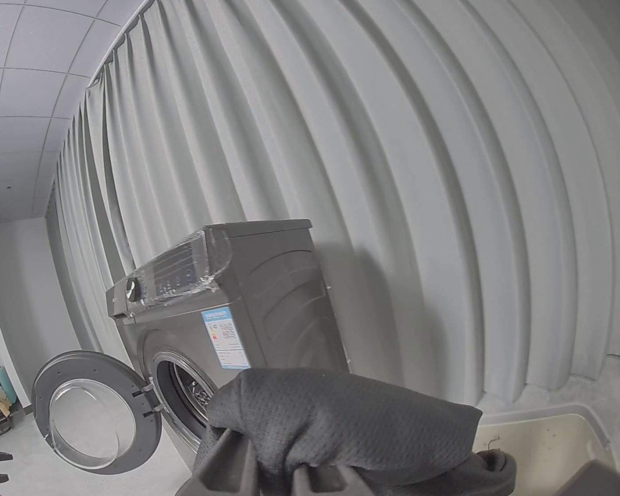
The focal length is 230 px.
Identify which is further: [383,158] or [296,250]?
[383,158]

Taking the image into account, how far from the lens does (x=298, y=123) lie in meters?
0.849

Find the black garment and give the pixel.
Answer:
[340, 424]

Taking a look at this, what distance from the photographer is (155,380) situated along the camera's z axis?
0.509 metres

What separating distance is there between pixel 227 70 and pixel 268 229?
3.148 feet

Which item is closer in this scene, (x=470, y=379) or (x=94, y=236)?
(x=470, y=379)

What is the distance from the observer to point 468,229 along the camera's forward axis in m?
0.694

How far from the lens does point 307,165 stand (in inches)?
33.45

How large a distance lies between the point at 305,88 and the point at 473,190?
26.45 inches

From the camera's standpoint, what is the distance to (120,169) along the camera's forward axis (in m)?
1.240

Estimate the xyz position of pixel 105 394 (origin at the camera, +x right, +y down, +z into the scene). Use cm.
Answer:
(-59.8, 42.4, 43.1)

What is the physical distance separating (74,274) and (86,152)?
4.371 feet

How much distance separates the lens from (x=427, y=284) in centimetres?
79.1

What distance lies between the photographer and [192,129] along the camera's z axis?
3.211 ft

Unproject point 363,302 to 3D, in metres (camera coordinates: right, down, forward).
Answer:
(0.206, 0.202, 0.863)

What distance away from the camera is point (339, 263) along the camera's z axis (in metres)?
0.849

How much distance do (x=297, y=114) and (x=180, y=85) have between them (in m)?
0.703
